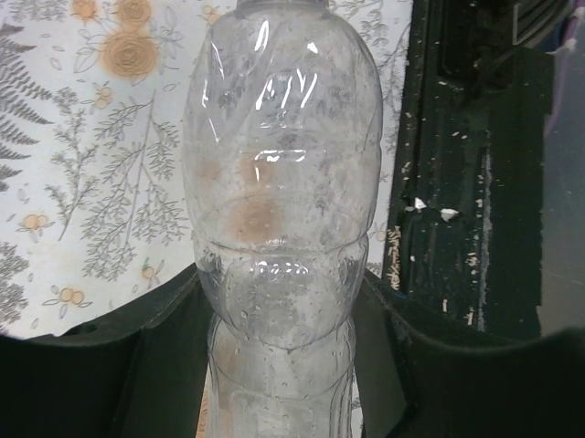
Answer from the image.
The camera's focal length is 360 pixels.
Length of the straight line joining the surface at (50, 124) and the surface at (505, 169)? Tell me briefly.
38.2 centimeters

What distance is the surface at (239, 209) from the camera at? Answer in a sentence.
The depth is 8.2 centimeters.

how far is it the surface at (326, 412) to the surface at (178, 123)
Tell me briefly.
24.7 centimeters

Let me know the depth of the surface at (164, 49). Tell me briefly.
29.7 centimeters.

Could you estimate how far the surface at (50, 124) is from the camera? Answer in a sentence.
That's 27.5 centimeters.

